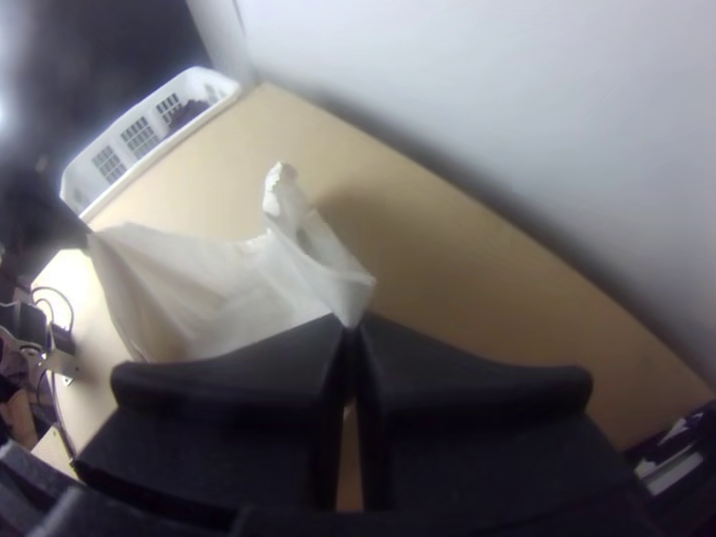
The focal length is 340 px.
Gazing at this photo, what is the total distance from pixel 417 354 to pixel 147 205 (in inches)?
26.02

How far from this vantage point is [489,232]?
443mm

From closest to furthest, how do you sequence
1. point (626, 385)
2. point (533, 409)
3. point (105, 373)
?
1. point (533, 409)
2. point (626, 385)
3. point (105, 373)

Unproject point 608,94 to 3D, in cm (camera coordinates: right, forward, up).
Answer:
(29.9, 28.3, 19.3)

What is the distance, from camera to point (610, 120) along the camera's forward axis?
0.30 meters

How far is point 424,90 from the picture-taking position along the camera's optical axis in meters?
0.53

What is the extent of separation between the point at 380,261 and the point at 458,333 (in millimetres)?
139

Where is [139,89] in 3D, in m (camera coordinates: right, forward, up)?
(-0.998, 1.157, 0.777)

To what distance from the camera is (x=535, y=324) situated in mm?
377

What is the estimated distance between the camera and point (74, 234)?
0.750ft

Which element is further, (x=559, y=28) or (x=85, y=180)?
(x=85, y=180)

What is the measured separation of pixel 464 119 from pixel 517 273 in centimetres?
27.5

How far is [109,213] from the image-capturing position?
57.1 cm

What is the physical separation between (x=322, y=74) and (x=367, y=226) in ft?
1.59

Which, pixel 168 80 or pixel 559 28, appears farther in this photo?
pixel 168 80

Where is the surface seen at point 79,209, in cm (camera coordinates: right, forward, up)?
(-76.6, 69.6, 13.5)

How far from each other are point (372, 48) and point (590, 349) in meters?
0.61

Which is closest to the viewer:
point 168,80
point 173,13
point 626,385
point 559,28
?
point 559,28

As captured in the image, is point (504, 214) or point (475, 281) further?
point (504, 214)

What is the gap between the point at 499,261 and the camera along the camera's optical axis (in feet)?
1.39

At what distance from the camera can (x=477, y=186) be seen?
1.990 feet

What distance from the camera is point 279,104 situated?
0.64 meters

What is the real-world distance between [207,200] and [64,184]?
59.5 centimetres
